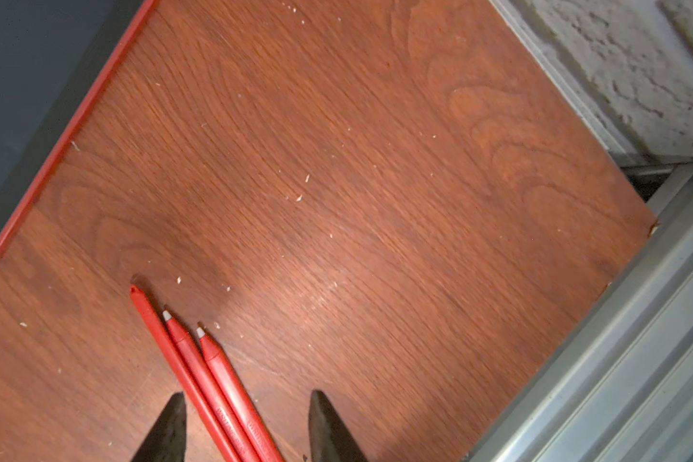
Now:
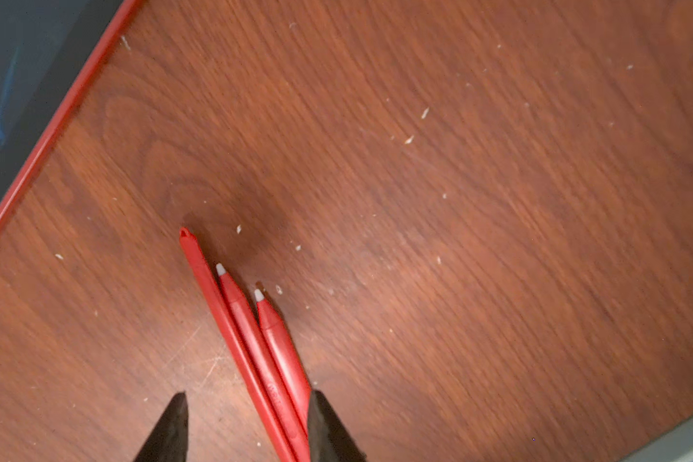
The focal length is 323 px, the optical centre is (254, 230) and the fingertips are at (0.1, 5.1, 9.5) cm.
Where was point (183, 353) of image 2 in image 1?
[141, 394]
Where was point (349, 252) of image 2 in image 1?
[268, 287]
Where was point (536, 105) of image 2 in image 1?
[381, 166]
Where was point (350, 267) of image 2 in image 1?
[271, 299]
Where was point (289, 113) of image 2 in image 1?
[209, 187]
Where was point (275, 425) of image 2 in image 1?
[226, 444]
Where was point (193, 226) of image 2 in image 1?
[141, 282]
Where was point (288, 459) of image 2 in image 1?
out of view
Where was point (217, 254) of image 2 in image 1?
[163, 303]
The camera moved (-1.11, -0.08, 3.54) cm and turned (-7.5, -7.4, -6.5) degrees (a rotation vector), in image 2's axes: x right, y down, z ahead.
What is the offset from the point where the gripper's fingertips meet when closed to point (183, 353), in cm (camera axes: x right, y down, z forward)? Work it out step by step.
Same point in image 1: (141, 394)
Lens distortion: small, but non-square pixels can throw off triangulation
Estimated depth ≈ 13.2 cm
Right of the camera ≈ -2.9 cm
Down from the camera ≈ 4.7 cm
Offset = (right, down, depth) − fingertips = (-2.9, 4.7, 13.2) − (0.1, 5.1, 9.5) = (-3.0, -0.4, 3.7) cm
Would closing now pinch that exact spot? no
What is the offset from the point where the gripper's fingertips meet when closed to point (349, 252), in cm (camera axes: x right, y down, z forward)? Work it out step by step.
Same point in image 1: (268, 287)
Lens distortion: small
Without the rotation = (268, 287) rotated by (7.5, 7.4, 6.5) degrees = (306, 248)
Disparity in x = 306 − 349 = -43 px
Pixels from centre = 306 − 254 = 52 px
Depth = (focal length × move right − pixels from centre × move ahead) / disparity = (323 × (-1.11) − 52 × 3.54) / (-43) = (-358.53 − 184.08) / (-43) = -542.61 / (-43) = 12.6 cm
Right of the camera = (x − centre x) × depth / focal length = (349 − 254) × 12.6 / 323 = 3.7 cm
Down from the camera = (y − centre y) × depth / focal length = (252 − 230) × 12.6 / 323 = 0.9 cm
Offset = (right, down, depth) − fingertips = (3.7, 0.9, 12.6) − (0.1, 5.1, 9.5) = (3.6, -4.2, 3.1) cm
Would closing now pinch that exact spot? no
